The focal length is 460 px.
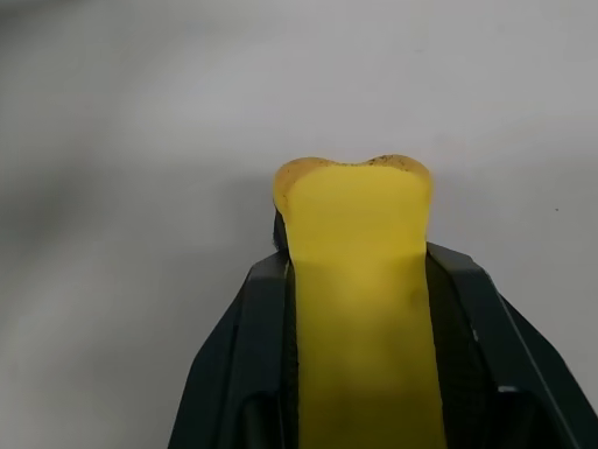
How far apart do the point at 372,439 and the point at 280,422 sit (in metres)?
0.022

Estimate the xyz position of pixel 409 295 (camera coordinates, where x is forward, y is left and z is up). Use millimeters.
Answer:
(87, -21, -14)

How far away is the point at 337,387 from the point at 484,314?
0.092 feet

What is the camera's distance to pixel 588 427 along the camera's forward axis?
0.189ft

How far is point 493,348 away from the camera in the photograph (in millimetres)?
64

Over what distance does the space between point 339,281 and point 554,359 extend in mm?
38

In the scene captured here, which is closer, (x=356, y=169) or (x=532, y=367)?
(x=532, y=367)

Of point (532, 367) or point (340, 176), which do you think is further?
point (340, 176)

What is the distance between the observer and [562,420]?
58 mm

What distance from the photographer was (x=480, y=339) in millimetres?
65

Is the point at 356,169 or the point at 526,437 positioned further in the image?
the point at 356,169

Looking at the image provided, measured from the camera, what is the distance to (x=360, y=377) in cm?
8.0

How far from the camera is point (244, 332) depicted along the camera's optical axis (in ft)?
0.224

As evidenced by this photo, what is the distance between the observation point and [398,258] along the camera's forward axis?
0.294 ft

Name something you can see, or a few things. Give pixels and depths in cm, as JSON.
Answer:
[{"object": "yellow eraser", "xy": [357, 292], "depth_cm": 8.7}]

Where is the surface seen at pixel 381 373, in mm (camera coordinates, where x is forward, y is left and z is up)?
(81, -15, -26)

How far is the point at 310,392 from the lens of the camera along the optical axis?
0.079 m

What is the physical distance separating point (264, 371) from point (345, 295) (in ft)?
0.092
